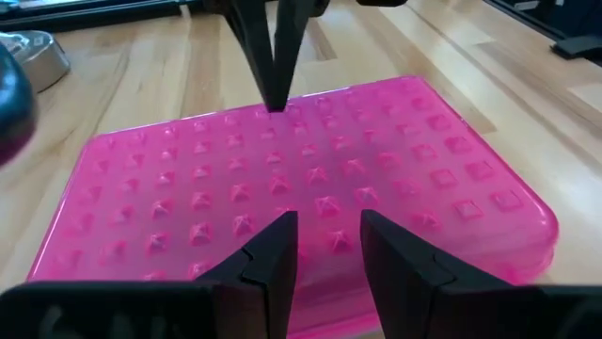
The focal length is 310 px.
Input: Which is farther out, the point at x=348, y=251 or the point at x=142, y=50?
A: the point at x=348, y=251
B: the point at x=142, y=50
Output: B
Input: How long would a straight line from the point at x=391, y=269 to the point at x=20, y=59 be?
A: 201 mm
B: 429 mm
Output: B
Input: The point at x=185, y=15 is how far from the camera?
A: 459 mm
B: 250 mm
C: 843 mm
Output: A
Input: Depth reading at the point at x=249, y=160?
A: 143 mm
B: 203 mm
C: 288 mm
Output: A
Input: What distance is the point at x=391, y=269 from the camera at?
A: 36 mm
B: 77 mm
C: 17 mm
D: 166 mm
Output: B
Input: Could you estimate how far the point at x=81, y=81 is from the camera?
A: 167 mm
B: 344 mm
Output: B
